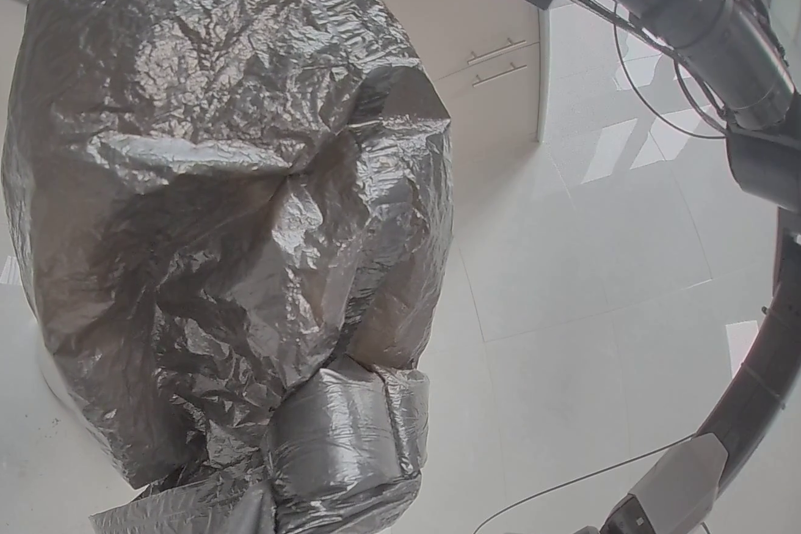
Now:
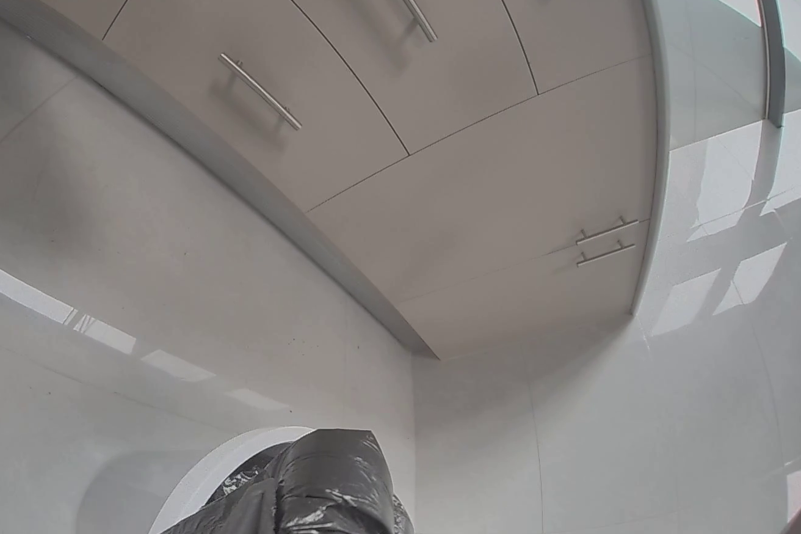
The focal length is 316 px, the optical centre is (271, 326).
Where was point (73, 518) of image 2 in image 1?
[33, 354]
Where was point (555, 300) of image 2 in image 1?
[460, 127]
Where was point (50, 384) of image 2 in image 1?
out of view
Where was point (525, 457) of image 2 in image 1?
[455, 277]
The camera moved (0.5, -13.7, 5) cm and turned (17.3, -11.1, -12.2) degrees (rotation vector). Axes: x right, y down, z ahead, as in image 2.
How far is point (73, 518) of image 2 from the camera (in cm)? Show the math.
Same point in image 1: (33, 354)
Lens distortion: too large to triangulate
Depth ≈ 28.3 cm
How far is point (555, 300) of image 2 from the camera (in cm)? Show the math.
Same point in image 1: (460, 127)
Lens distortion: too large to triangulate
Depth ≈ 66.2 cm
